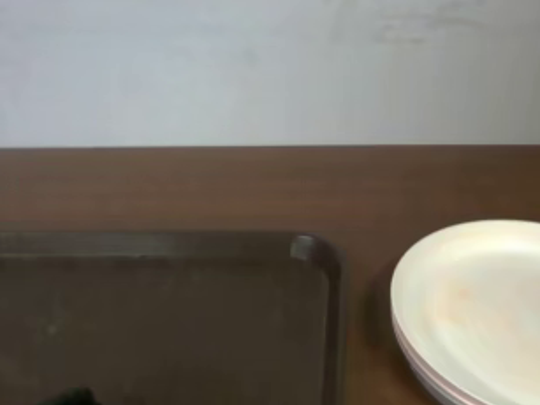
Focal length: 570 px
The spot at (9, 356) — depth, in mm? 371 mm.
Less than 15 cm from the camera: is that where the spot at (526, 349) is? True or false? False.
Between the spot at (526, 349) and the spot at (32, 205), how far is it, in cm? 43.2 cm.
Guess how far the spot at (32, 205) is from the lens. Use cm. 54.6 cm.
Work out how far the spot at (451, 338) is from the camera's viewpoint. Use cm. 32.8 cm.
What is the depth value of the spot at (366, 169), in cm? 56.8 cm.
